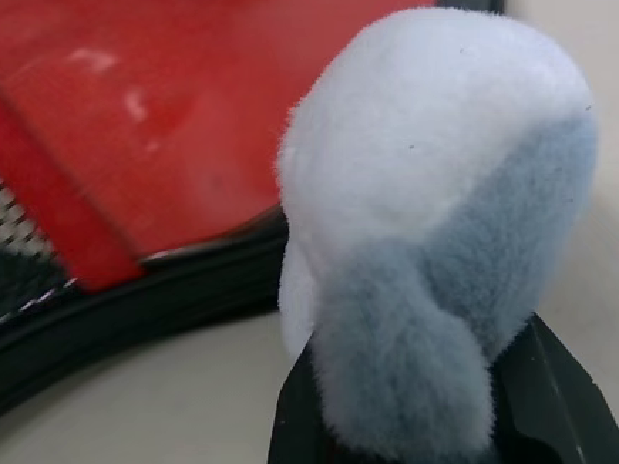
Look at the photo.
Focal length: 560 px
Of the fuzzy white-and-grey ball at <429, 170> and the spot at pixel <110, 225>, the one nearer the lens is the fuzzy white-and-grey ball at <429, 170>.
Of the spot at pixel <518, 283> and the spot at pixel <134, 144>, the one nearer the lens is the spot at pixel <518, 283>.
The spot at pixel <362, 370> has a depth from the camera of 2.2 in.
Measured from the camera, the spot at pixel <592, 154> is 2.9 in away.
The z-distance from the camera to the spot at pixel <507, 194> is 2.5 in.
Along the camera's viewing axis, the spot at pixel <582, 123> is 2.8 in out.
